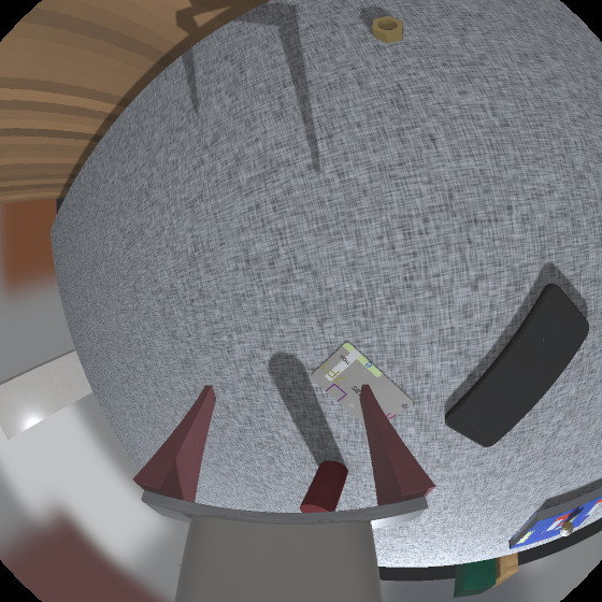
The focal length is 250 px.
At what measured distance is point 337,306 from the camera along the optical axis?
0.656 feet

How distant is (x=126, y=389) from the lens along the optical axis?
1.354 ft

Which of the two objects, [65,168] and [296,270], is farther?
[65,168]

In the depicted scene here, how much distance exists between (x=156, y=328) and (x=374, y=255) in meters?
0.294

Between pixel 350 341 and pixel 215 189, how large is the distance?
0.190 m

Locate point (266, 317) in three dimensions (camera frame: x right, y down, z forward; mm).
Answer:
(-32, 15, 228)

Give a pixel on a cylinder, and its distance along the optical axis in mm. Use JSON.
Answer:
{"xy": [325, 488], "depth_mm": 206}

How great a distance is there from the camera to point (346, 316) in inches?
7.83

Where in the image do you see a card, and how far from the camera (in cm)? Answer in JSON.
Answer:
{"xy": [348, 381], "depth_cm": 21.2}

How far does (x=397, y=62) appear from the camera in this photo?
12.5 centimetres

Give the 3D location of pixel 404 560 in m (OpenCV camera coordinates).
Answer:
(0.211, 0.528, 0.268)

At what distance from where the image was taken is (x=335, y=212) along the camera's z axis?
181mm

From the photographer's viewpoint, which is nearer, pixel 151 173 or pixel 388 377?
pixel 388 377

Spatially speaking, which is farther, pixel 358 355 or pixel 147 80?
pixel 147 80

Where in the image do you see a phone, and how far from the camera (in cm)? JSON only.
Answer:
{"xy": [521, 370], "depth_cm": 14.2}

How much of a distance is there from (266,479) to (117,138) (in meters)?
0.591

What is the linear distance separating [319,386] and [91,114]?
677 mm

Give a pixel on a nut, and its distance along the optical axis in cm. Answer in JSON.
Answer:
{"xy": [384, 36], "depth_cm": 11.1}

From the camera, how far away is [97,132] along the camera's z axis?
349mm

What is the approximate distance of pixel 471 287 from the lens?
0.511 feet

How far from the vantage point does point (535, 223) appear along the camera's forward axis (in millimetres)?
122
